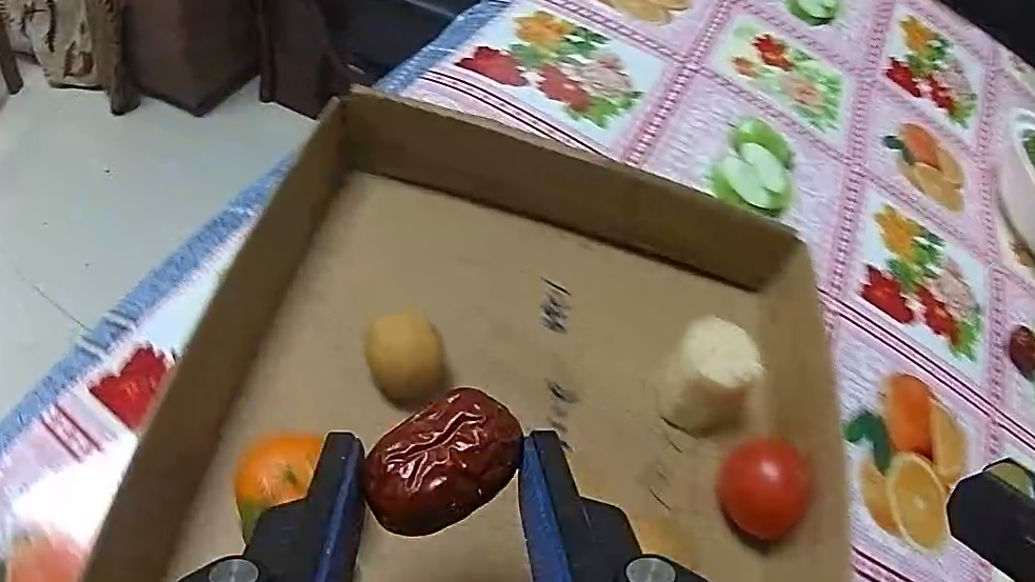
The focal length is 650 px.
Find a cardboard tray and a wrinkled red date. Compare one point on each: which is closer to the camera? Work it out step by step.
Cardboard tray: at (562, 271), depth ≈ 25.7 cm
Wrinkled red date: at (451, 456), depth ≈ 11.3 cm
Depths: 11.3 < 25.7
Closer: wrinkled red date
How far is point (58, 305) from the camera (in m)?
1.108
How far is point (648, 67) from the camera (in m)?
0.360
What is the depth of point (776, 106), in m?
0.359
